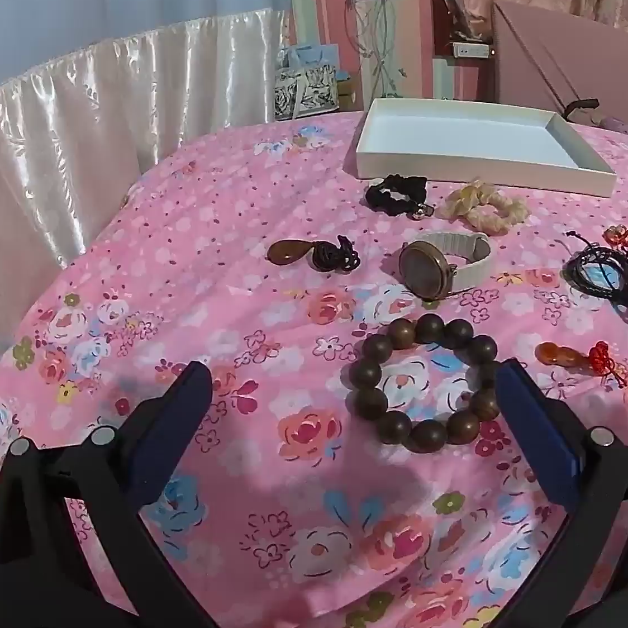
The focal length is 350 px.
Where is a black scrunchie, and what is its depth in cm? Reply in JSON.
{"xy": [412, 188], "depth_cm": 34.9}
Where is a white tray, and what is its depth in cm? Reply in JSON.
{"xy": [433, 139], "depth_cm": 46.9}
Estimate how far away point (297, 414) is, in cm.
19.1
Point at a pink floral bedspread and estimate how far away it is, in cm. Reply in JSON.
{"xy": [300, 526], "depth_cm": 13.9}
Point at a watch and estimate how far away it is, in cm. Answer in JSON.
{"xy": [427, 273], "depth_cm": 24.1}
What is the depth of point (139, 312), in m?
0.256
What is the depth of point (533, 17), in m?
0.923
